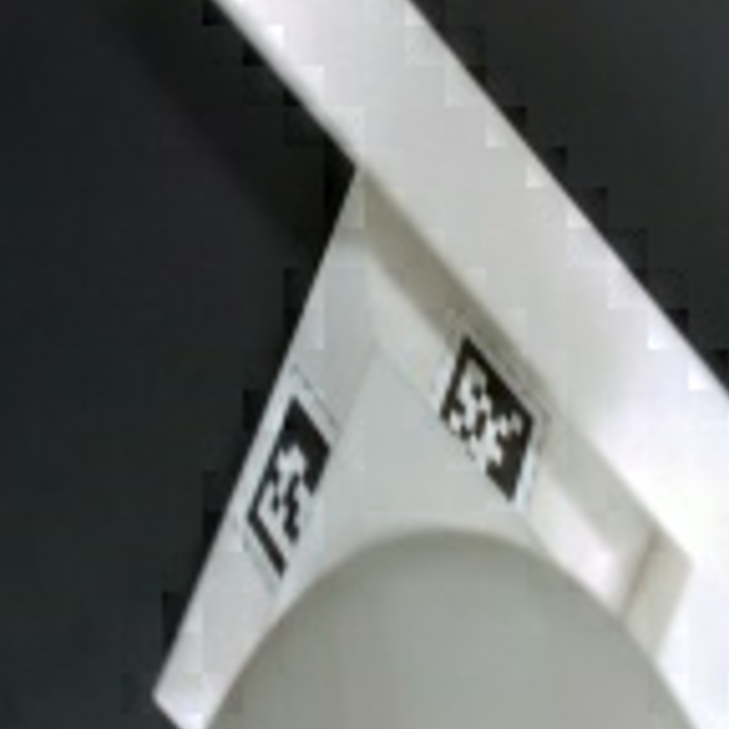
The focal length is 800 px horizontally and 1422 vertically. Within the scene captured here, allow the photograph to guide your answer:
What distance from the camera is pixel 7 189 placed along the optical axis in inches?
7.68

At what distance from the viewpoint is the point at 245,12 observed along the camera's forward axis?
0.16 m

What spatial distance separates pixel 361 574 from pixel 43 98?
14.5 centimetres

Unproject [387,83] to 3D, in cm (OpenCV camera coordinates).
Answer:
(0.5, -3.2, 16.2)

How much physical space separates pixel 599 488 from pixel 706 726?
0.04m

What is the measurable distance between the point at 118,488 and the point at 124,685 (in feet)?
0.09

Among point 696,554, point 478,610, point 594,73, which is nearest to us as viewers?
point 478,610

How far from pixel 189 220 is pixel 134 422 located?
31mm

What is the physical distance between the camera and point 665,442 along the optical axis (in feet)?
0.55

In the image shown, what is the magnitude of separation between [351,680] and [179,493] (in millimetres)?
129

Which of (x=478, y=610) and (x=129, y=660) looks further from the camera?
(x=129, y=660)

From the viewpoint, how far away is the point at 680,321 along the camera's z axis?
0.19 metres

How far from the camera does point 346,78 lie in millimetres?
162

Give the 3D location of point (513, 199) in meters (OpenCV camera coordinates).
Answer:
(0.031, -0.019, 0.164)

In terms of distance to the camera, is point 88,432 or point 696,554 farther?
point 88,432

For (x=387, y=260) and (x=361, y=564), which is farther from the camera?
(x=387, y=260)

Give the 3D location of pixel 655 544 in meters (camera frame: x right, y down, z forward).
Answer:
(0.068, 0.024, 0.183)

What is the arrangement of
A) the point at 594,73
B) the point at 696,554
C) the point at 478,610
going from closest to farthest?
the point at 478,610
the point at 696,554
the point at 594,73

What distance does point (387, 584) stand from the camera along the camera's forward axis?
3.08 inches

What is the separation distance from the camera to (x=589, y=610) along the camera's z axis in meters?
0.07

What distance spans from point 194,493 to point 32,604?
42 millimetres

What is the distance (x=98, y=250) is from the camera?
0.20 m

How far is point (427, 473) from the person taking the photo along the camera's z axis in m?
0.13
